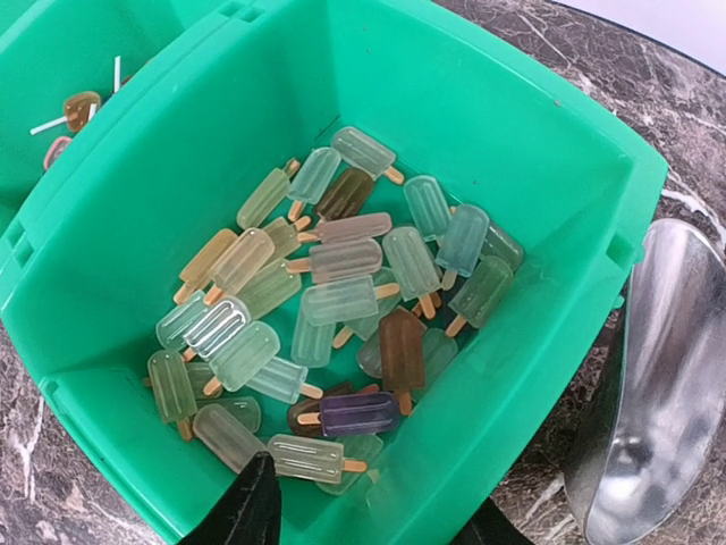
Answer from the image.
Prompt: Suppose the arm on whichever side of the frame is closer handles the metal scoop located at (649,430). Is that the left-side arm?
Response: no

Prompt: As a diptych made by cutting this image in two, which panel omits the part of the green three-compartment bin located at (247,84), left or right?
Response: right

